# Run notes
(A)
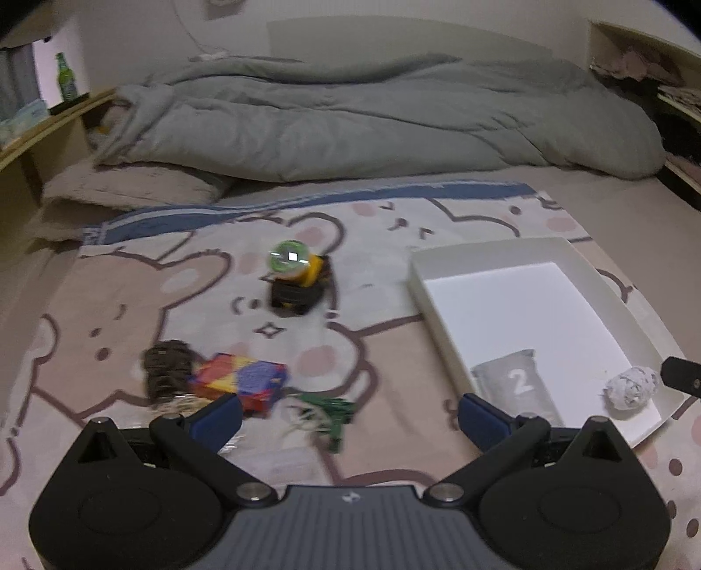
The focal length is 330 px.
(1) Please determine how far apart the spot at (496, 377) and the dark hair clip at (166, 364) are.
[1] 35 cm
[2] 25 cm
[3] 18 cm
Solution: [1]
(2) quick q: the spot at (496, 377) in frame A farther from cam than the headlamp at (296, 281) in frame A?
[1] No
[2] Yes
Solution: [1]
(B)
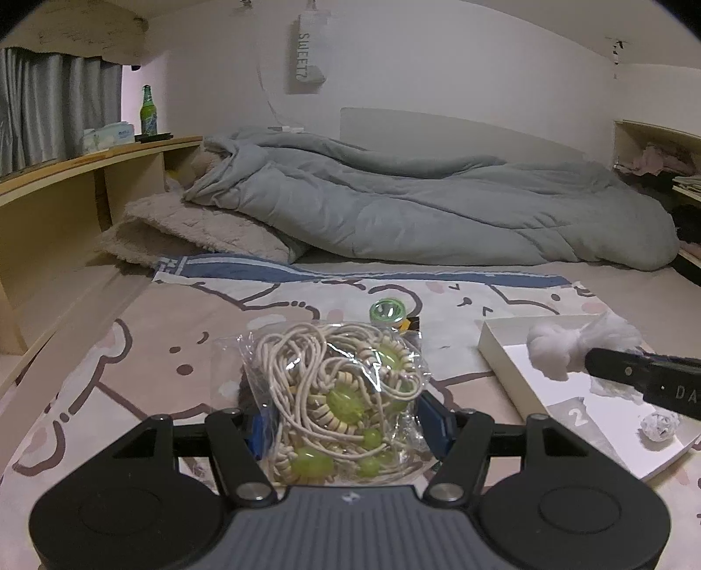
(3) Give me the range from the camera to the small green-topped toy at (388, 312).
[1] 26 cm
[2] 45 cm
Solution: [2]
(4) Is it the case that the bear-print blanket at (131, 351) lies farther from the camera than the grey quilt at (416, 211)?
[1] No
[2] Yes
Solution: [1]
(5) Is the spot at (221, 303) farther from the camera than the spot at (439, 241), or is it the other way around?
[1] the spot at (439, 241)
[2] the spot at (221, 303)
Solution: [1]
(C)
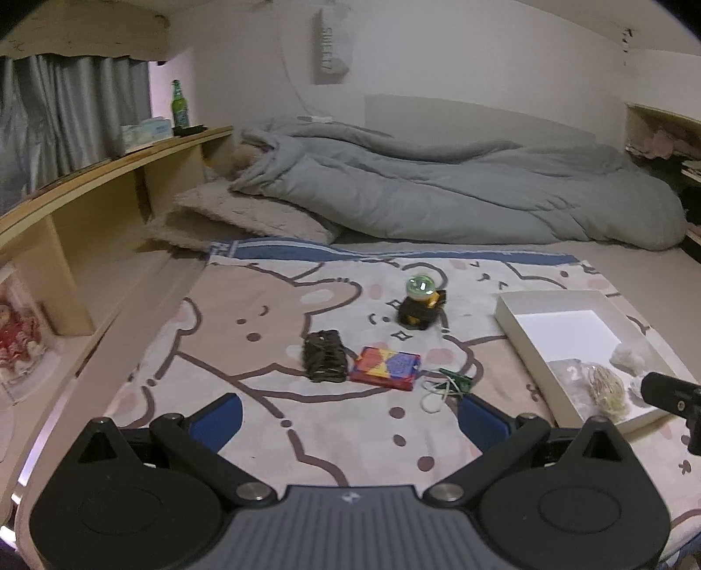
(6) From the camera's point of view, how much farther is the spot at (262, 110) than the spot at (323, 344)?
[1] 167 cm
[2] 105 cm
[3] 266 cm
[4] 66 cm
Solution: [4]
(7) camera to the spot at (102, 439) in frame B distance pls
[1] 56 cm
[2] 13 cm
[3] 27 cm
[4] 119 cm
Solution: [3]
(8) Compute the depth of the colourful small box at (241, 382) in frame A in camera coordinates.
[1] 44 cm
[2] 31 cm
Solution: [2]
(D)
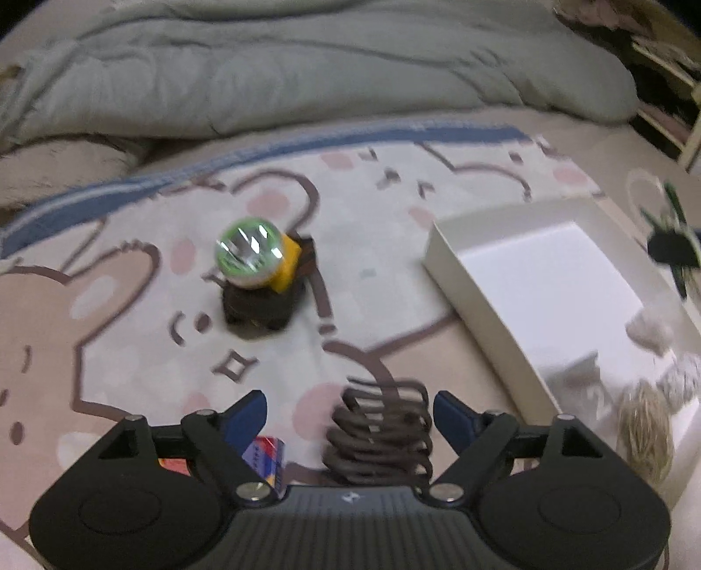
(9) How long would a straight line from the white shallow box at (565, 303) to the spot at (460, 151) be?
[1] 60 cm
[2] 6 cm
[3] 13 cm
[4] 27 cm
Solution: [4]
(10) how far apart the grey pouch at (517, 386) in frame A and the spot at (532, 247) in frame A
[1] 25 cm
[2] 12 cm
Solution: [1]
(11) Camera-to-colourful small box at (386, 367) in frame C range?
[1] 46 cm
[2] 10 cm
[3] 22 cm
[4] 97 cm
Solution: [1]
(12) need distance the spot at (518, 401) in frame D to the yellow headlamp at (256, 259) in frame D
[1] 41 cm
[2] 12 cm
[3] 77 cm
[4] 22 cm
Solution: [4]
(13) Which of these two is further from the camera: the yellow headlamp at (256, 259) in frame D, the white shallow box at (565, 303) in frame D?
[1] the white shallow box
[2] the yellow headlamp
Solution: [1]
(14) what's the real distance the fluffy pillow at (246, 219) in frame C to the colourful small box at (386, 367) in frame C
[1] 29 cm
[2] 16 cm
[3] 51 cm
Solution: [3]
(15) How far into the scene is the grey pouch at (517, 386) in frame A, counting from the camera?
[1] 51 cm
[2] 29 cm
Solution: [2]
